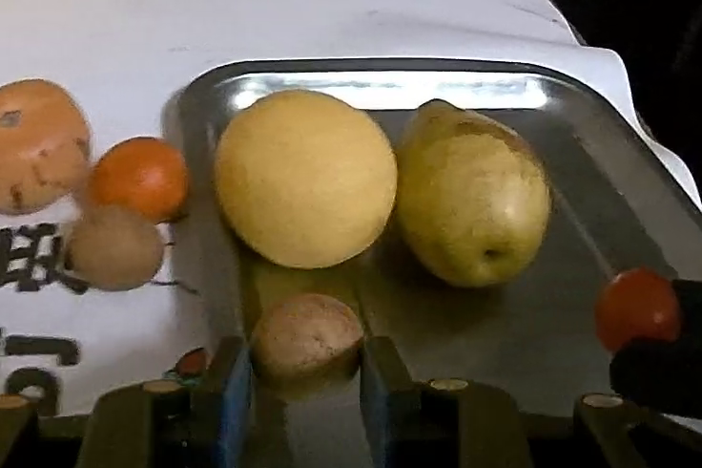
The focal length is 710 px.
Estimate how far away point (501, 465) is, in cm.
8.1
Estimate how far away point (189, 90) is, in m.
0.289
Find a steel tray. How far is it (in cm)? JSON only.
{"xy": [632, 182], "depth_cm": 28.6}
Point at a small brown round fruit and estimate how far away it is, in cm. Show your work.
Position in the image: (305, 335)
Edges: (288, 298), (325, 387)
Size in the image = sqrt((325 - 288)^2 + (387 - 298)^2) = 96 px
Real size ≈ 2.2 cm
Distance = focal length * real size / size in the image = 710 * 2.2 / 96 = 16.3 cm
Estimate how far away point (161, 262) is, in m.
0.218
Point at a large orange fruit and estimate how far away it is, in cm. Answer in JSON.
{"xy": [22, 146], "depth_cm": 21.3}
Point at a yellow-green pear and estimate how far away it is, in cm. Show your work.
Position in the image: (475, 206)
Edges: (437, 277), (499, 122)
Size in the image = sqrt((499 - 437)^2 + (277 - 122)^2) = 167 px
Real size ≈ 5.3 cm
Distance = focal length * real size / size in the image = 710 * 5.3 / 167 = 22.5 cm
